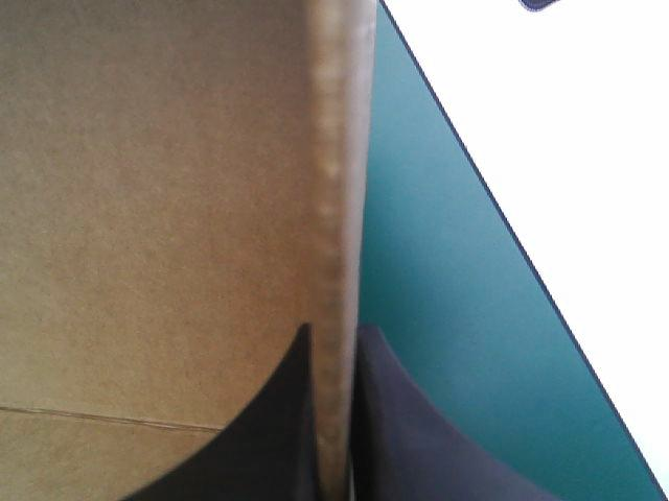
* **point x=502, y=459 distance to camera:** 28.2 centimeters
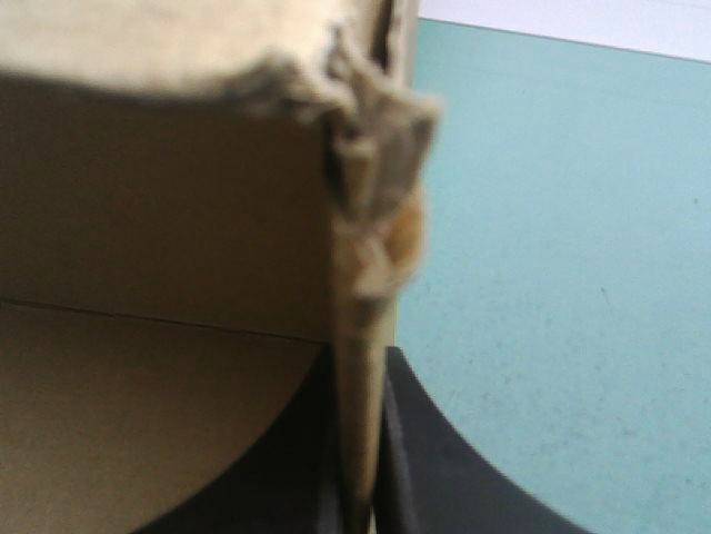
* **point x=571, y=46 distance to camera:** 39.3 centimeters
